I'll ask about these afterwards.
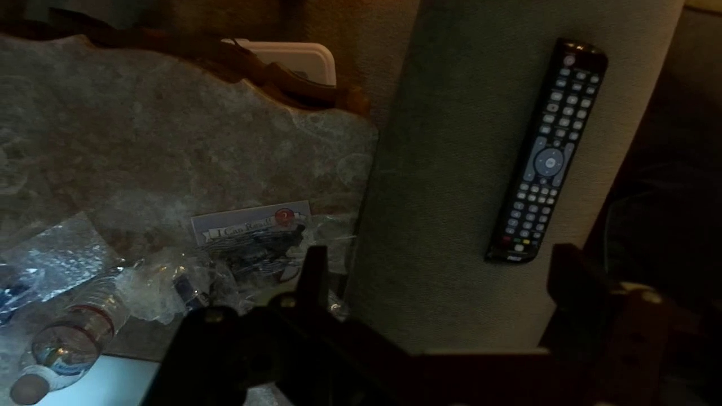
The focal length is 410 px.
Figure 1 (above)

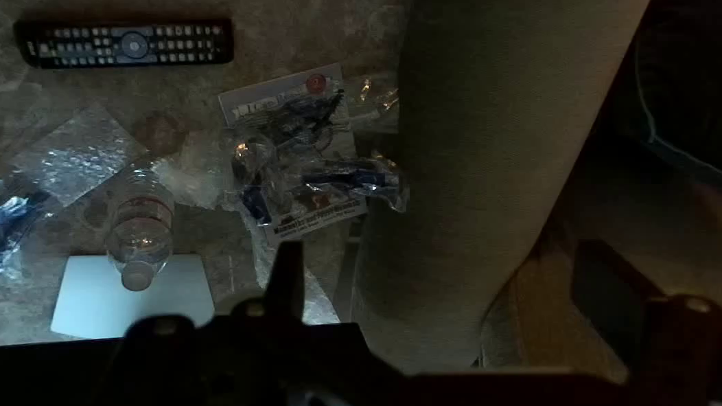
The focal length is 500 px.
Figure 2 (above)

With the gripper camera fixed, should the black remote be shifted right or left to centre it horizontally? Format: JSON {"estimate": "right"}
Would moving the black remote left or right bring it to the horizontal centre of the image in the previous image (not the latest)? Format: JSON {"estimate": "left"}
